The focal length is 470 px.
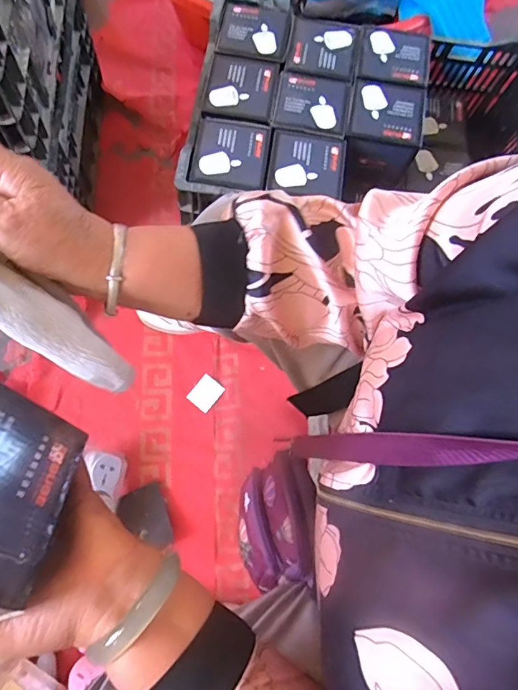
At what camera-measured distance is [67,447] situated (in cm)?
31.4

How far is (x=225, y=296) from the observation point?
32.6cm

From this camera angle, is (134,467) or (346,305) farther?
(134,467)

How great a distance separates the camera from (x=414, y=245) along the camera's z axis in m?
0.280

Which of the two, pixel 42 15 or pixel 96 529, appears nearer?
pixel 96 529

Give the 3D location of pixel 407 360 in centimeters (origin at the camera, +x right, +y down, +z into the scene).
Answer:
(8.5, 0.8, 27.9)

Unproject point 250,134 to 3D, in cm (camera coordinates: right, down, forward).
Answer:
(-1.5, -32.7, 70.8)

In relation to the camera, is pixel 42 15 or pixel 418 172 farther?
pixel 418 172

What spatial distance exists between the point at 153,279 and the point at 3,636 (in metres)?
0.229

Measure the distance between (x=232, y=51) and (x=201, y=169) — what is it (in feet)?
0.784

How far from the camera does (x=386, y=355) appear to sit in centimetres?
30.1

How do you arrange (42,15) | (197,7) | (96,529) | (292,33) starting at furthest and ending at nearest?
1. (197,7)
2. (292,33)
3. (42,15)
4. (96,529)

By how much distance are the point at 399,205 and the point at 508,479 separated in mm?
194

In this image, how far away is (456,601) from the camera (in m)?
0.224

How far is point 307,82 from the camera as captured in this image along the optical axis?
29.46 inches

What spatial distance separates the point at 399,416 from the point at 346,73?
2.271ft

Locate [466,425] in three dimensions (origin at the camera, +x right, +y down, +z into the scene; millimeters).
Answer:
(96, 37, 230)

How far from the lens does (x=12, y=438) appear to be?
28.7cm

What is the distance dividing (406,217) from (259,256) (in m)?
0.094

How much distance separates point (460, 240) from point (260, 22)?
0.723m

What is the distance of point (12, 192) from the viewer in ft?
0.845

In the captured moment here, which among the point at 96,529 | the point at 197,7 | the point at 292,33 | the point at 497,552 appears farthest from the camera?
the point at 197,7

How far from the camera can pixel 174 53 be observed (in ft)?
3.364
